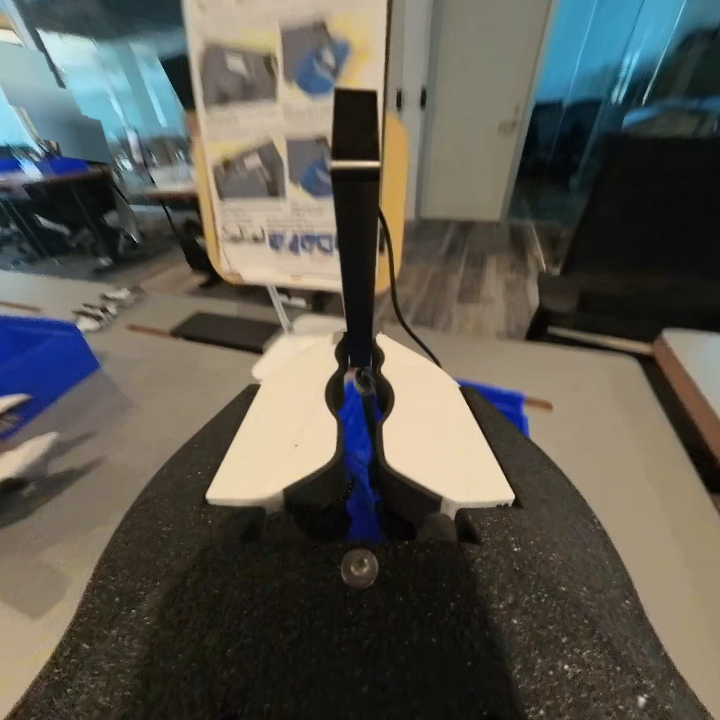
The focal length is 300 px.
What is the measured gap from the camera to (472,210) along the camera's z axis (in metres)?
3.428

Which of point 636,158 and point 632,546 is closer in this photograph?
point 632,546

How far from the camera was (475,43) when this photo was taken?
2.627 m

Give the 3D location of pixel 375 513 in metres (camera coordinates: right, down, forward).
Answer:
(0.019, 0.180, 0.354)

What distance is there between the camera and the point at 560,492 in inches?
2.52

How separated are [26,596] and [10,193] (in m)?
3.649

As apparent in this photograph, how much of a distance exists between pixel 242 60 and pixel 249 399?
21.28 inches

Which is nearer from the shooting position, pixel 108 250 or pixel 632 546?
pixel 632 546

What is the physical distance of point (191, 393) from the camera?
537mm

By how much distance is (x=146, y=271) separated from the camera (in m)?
2.821

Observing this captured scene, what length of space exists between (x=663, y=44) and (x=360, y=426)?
4176 millimetres

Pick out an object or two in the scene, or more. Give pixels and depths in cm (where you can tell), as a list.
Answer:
- black hub (356, 218): 7.1 cm
- blue bin (360, 440)
- instruction sheet (280, 128): 42.4 cm

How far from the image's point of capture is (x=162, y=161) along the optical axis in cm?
433.2

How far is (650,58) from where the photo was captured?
99.43 inches

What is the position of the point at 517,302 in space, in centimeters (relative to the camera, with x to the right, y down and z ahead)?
(106.1, -38.5, 203.3)

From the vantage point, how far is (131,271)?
284.6cm

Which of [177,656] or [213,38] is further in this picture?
[213,38]

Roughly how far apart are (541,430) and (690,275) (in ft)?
2.597
